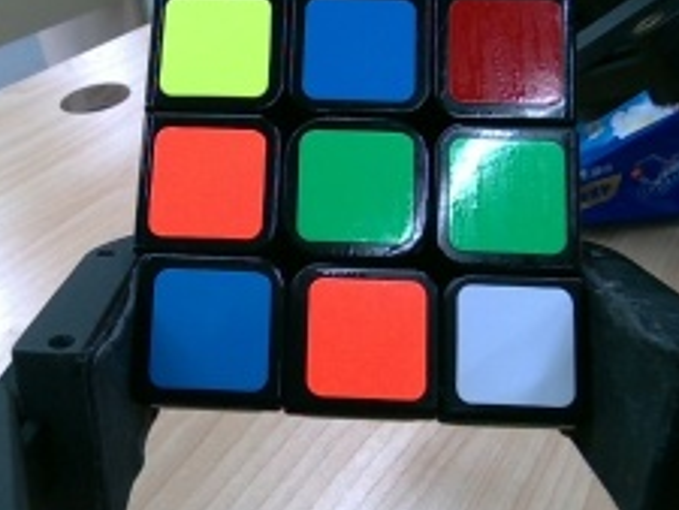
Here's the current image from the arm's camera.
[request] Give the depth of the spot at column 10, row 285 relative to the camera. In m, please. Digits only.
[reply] 0.285
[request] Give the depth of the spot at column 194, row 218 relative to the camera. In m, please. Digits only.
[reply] 0.087
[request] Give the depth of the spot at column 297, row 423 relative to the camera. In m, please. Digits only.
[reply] 0.219
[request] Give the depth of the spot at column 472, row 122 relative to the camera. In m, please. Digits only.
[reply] 0.090
